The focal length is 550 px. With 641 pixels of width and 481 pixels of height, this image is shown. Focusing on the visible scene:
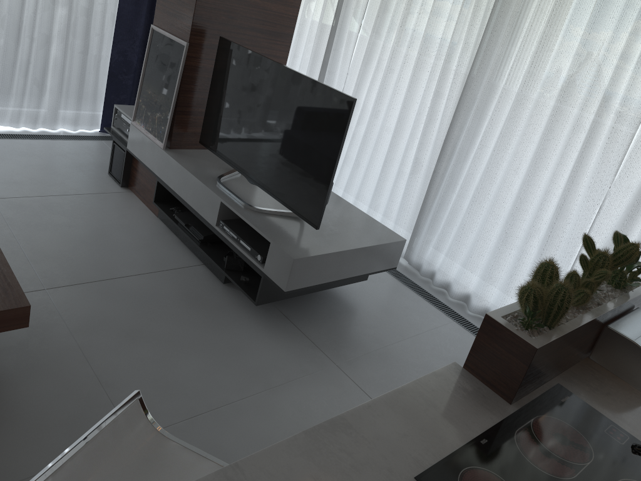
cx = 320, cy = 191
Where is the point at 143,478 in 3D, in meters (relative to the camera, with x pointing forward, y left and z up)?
(1.23, 0.40, -0.64)

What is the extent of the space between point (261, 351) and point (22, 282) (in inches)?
49.1

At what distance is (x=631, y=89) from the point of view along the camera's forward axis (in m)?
2.94

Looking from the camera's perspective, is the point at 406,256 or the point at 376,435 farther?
the point at 406,256

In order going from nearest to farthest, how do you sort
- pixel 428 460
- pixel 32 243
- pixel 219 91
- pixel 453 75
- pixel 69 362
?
1. pixel 428 460
2. pixel 69 362
3. pixel 32 243
4. pixel 219 91
5. pixel 453 75

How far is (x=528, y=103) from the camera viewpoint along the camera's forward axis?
3.39m

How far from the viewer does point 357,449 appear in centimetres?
131

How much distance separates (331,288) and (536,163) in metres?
1.44

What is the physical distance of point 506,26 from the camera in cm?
349

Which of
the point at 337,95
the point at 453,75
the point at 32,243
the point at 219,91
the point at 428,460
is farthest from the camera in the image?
the point at 453,75

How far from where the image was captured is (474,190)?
3.71 m

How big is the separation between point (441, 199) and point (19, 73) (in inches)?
136

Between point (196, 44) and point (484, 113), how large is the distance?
6.18ft

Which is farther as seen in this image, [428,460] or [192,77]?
[192,77]

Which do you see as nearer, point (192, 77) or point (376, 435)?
point (376, 435)

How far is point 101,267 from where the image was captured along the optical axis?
3.08m

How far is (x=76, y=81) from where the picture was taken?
4.72 m

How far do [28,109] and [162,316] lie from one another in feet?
9.02

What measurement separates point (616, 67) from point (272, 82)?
6.07 feet

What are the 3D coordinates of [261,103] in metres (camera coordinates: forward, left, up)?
(3.13, 0.33, 0.49)

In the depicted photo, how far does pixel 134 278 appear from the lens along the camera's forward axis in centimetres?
306

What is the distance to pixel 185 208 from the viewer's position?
3738mm

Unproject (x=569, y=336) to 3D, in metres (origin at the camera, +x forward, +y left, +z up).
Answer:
(1.72, -0.78, -0.45)
